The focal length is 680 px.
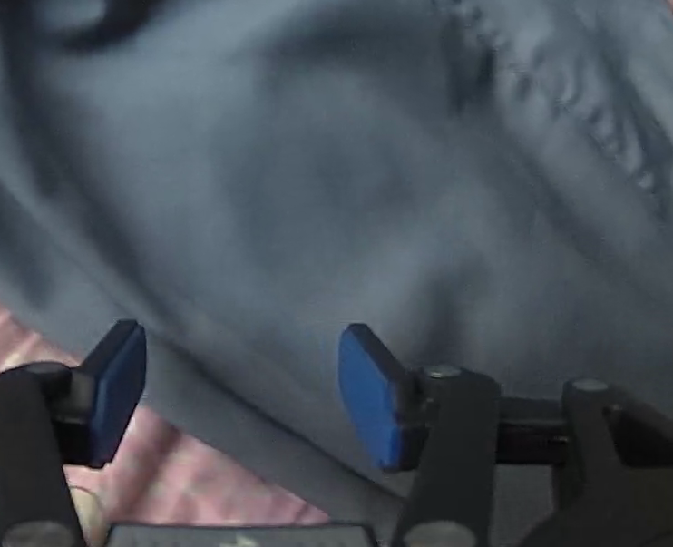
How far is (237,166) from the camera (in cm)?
19.7

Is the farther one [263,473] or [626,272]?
[626,272]

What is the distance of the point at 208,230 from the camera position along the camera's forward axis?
7.45 inches

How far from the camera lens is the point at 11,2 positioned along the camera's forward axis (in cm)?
18.2

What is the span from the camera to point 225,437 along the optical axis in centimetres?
18.0

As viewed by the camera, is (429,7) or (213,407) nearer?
(213,407)

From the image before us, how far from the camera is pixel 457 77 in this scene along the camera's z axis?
247 mm

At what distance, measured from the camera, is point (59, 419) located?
0.291 feet

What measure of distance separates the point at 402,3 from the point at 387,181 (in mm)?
79

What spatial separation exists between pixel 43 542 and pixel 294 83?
0.583 feet

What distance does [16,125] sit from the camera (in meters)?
0.171

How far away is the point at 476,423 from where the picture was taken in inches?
3.46

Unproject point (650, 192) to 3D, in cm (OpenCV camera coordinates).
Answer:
(14.5, -3.2, 28.4)

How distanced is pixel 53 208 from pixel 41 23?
0.223ft

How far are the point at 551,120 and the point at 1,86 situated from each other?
8.12 inches

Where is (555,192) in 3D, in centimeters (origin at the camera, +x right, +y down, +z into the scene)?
(8.6, -2.9, 25.1)

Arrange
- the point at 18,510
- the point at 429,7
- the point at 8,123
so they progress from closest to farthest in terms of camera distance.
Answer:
the point at 18,510, the point at 8,123, the point at 429,7

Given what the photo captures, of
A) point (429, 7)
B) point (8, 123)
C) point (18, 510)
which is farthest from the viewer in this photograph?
point (429, 7)

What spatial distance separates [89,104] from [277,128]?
0.058 meters

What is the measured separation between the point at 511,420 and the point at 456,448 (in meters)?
0.015

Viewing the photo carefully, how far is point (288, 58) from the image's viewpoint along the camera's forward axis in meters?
0.215

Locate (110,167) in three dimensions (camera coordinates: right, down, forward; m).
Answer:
(-0.065, -0.030, 0.184)

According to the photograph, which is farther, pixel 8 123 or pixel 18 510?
pixel 8 123
